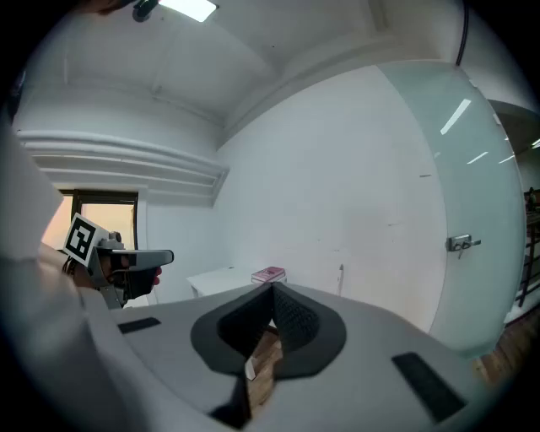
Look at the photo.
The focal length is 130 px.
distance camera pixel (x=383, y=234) 0.65 m.
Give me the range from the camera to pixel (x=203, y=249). 1.75 m.
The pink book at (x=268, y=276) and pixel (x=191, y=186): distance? 1.73 m.
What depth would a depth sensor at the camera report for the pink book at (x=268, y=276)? 0.95 m.
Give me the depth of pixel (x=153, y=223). 1.29 m.
